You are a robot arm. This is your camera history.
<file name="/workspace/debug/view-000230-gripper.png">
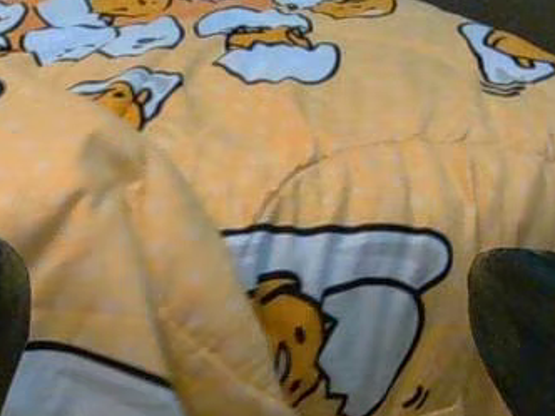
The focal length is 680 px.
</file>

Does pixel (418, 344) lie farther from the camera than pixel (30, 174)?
Yes

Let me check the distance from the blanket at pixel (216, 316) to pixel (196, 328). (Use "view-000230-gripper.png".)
14 mm

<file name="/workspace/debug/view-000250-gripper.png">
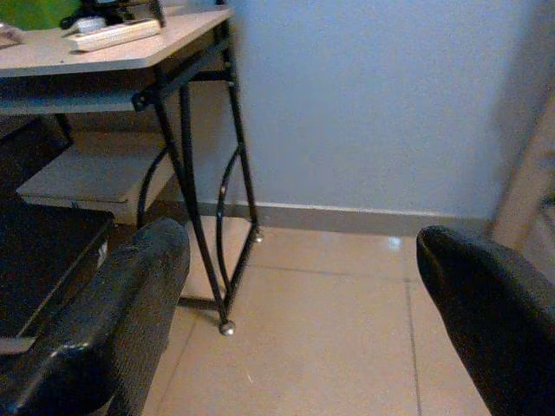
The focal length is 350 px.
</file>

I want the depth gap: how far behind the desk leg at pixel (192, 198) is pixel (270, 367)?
150 mm

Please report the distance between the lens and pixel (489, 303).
70 mm

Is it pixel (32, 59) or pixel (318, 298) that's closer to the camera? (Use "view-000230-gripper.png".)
Pixel (318, 298)

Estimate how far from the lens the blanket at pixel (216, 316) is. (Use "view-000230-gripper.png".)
399 mm

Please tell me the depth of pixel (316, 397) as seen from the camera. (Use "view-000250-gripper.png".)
801 mm

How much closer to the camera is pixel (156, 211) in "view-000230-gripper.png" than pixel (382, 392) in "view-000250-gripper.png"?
391 mm

